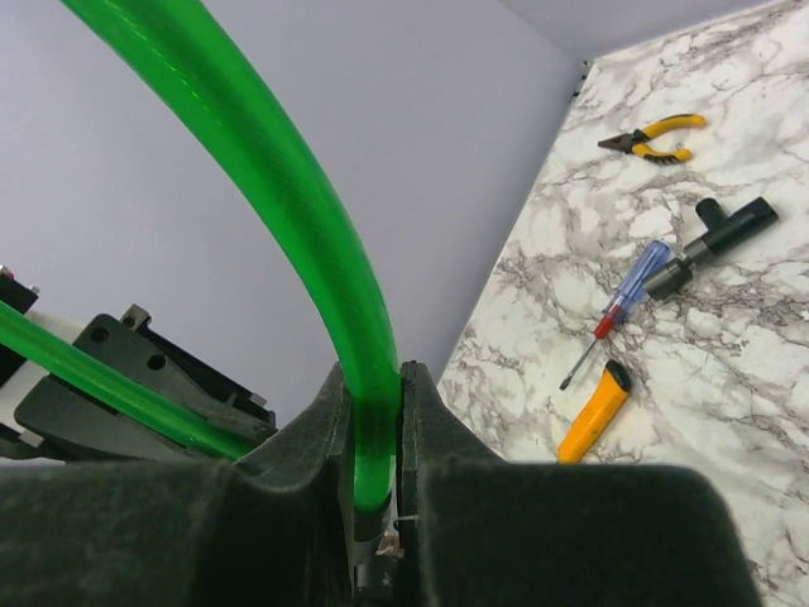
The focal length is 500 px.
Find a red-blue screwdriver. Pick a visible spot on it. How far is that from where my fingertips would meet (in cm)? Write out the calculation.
Where the fingertips would meet: at (388, 372), depth ≈ 14.9 cm
Red-blue screwdriver: at (655, 256), depth ≈ 52.2 cm
Ahead = object depth − fingertip depth = 52.2 − 14.9 = 37.3 cm
Right of the fingertips ≈ 26.7 cm
Down from the fingertips ≈ -7.4 cm
Straight-line distance = √(ahead² + right² + down²) = √(37.3² + 26.7² + (-7.4)²) = 46.5 cm
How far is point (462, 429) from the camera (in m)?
0.093
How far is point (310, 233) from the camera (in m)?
0.089
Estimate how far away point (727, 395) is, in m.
0.420
